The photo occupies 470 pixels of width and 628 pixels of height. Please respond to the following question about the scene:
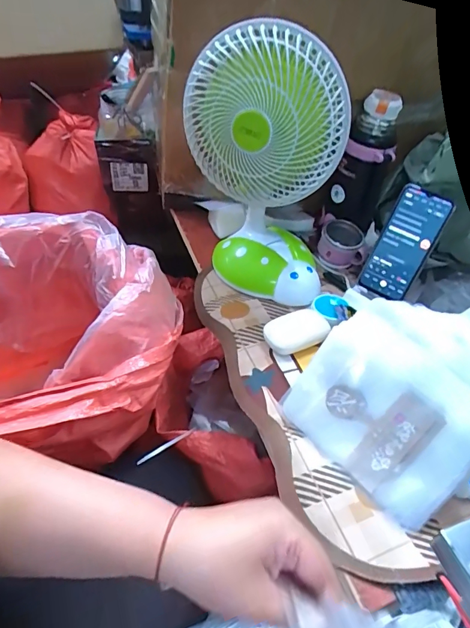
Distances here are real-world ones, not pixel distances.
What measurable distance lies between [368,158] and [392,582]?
0.553m

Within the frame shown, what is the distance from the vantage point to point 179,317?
0.575m

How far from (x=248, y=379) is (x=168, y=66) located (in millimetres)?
510

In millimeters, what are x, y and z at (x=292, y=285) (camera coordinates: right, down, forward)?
(88, -43, 641)

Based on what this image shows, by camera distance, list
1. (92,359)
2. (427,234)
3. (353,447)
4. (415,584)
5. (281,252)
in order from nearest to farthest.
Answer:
1. (415,584)
2. (353,447)
3. (92,359)
4. (427,234)
5. (281,252)

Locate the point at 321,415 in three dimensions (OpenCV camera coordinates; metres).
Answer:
(0.097, 0.113, 0.475)

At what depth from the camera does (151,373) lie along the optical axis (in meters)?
0.515

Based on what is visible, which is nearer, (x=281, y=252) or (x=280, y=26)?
(x=280, y=26)

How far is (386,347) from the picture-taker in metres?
0.461

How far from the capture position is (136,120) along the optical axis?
2.612 feet

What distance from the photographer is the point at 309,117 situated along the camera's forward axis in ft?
1.642

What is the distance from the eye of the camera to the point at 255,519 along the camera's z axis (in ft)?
0.992

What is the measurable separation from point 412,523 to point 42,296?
532mm

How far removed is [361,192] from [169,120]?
37.1 centimetres

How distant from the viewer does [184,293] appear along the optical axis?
917 millimetres

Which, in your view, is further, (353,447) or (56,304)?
(56,304)

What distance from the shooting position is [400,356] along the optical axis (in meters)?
0.455

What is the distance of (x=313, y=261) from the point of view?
0.689m

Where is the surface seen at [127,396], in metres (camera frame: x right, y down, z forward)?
(-0.127, 0.098, 0.503)

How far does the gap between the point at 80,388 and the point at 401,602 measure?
379 mm

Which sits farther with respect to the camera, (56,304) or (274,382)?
(56,304)

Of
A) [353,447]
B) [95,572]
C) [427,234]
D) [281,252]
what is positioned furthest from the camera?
[281,252]

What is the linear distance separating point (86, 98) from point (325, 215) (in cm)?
87.2
